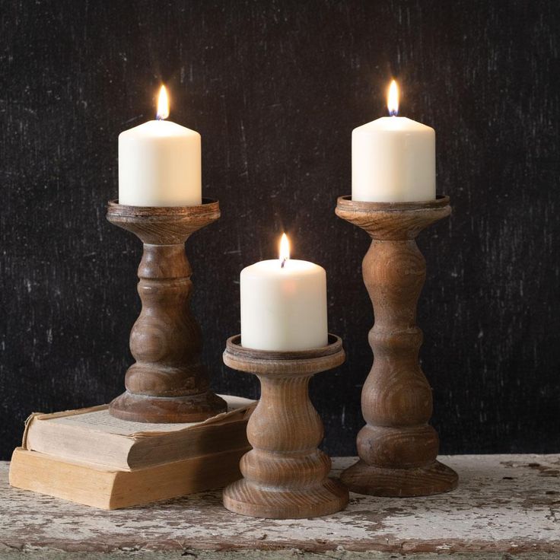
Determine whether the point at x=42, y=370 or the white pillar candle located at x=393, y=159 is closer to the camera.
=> white pillar candle located at x=393, y=159
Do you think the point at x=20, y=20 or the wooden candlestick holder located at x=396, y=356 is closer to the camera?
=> wooden candlestick holder located at x=396, y=356
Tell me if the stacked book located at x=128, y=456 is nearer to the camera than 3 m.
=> yes
